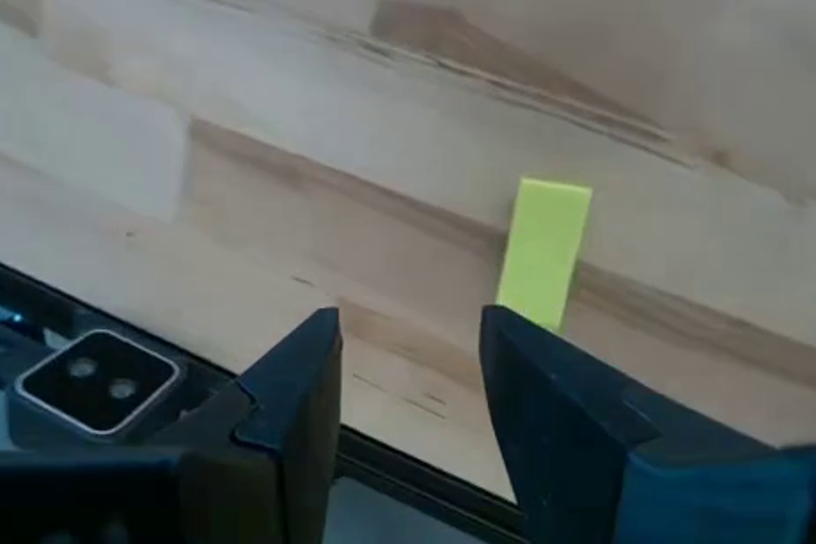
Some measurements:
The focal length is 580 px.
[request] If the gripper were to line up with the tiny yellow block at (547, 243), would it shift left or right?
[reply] Right.
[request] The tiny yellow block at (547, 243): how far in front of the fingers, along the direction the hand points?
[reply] Approximately 0.067 meters.
